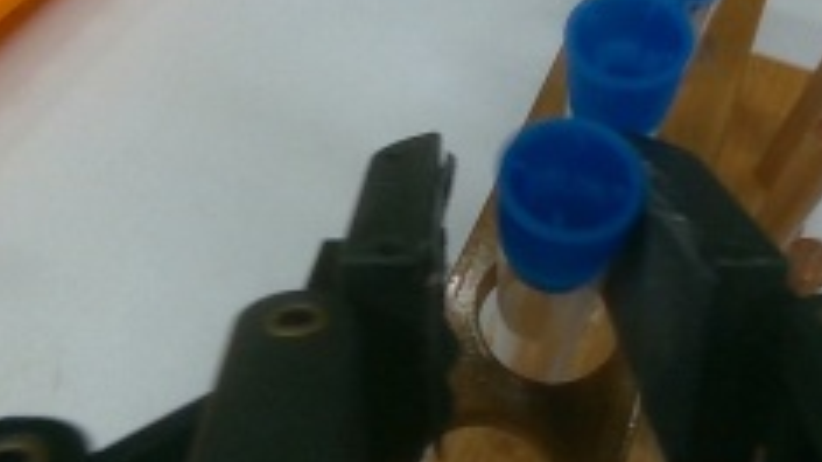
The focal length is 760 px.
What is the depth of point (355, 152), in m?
0.24
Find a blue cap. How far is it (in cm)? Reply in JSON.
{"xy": [571, 176], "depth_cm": 8.5}
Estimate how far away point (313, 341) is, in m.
0.07
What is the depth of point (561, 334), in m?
0.09
